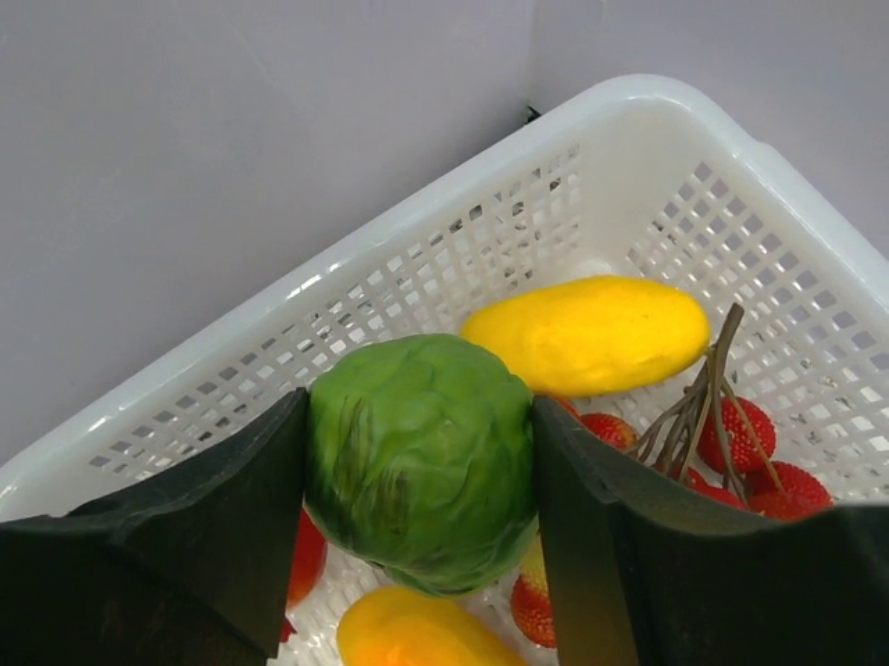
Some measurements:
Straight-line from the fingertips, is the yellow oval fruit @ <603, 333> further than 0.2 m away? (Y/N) N
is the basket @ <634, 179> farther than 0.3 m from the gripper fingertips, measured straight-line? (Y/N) N
